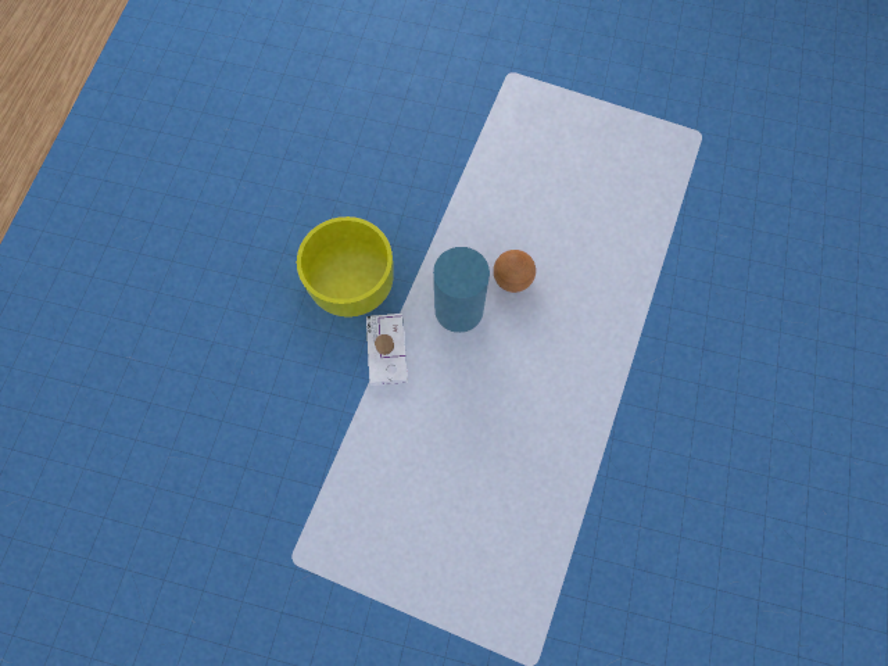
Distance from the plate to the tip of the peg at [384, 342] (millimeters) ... 9
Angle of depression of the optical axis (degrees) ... 71
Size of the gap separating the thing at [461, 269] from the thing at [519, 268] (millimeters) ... 17
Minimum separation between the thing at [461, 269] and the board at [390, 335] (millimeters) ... 30
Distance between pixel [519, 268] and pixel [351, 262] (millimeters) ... 162
